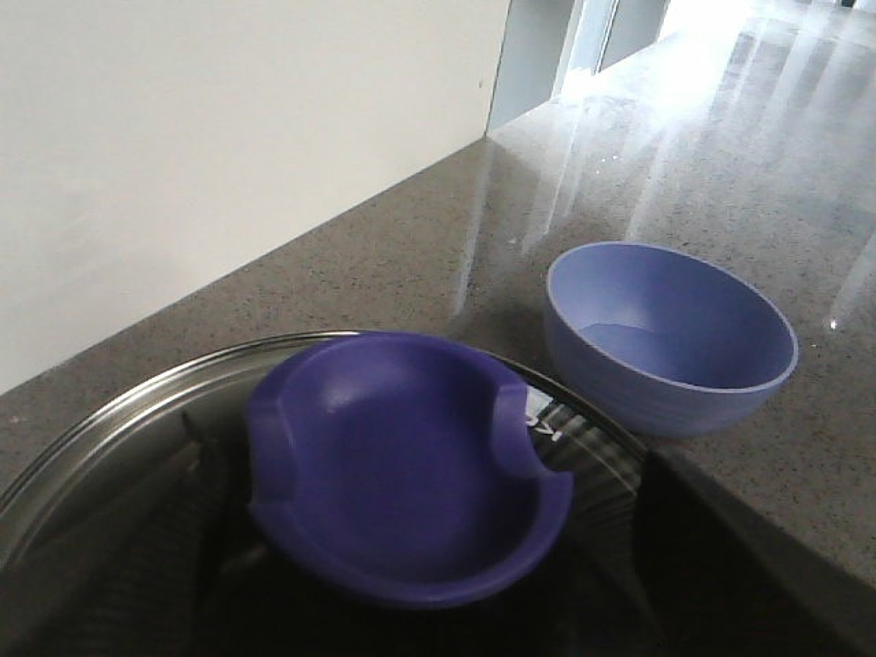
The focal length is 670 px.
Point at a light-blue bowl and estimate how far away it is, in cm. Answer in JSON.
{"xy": [661, 338], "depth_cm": 47.4}
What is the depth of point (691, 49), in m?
1.259
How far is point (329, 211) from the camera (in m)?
0.552
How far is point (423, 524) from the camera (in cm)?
11.8
